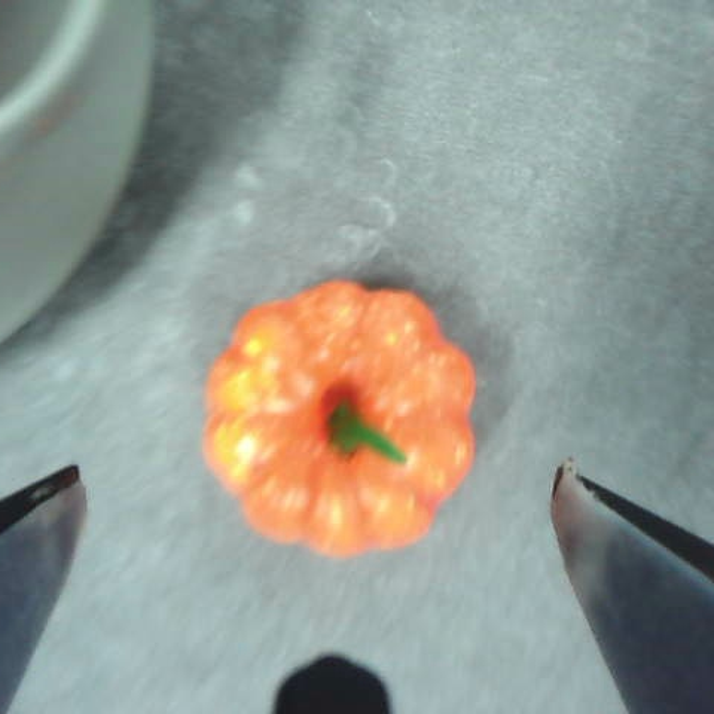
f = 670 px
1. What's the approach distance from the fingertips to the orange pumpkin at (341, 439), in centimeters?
4.7
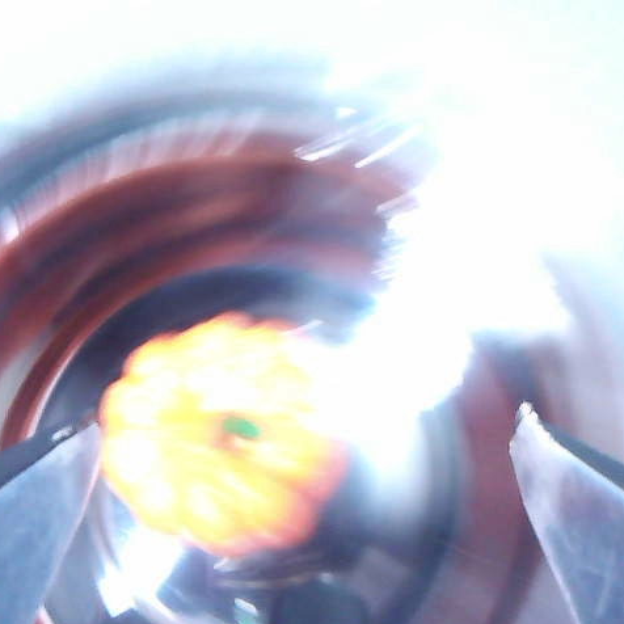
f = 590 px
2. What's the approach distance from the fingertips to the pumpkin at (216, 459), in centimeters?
5.1
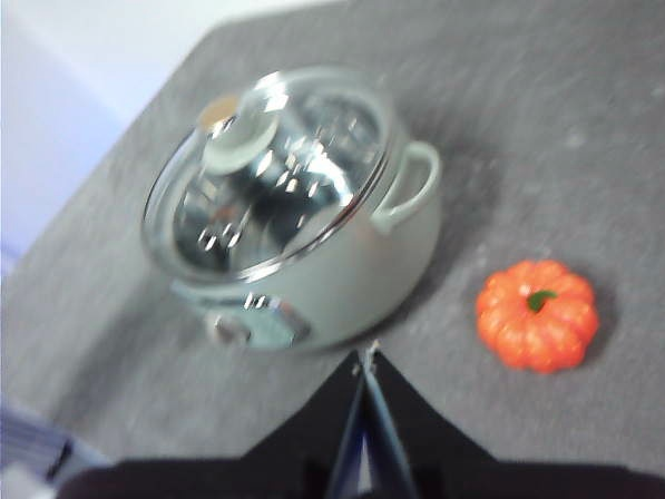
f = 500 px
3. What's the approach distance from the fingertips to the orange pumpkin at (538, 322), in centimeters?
18.6
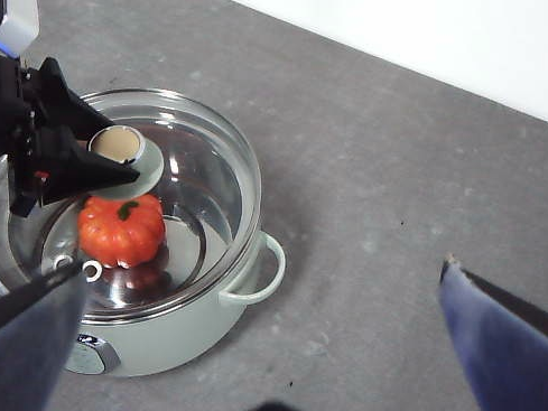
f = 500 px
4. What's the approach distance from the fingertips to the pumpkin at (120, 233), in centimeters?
29.6
